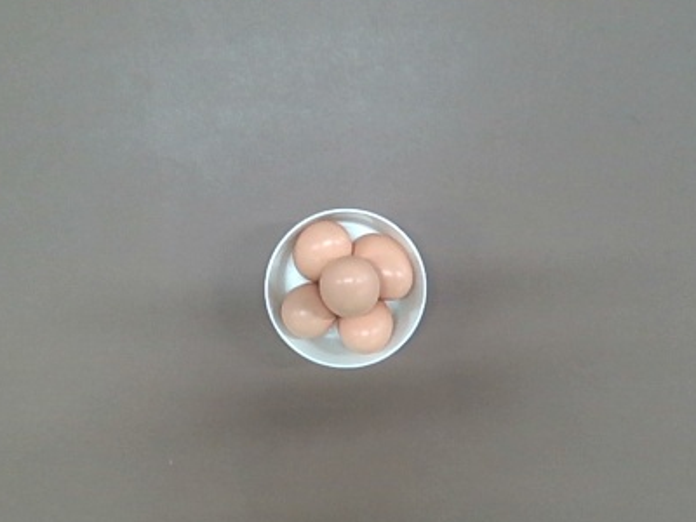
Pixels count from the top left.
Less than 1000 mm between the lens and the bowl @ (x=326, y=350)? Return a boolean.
True
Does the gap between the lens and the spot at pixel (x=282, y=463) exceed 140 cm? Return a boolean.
False
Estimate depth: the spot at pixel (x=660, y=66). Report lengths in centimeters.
Around 53 cm
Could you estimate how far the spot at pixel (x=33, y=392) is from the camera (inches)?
Around 21 in
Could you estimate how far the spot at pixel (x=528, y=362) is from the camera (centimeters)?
Around 56 cm
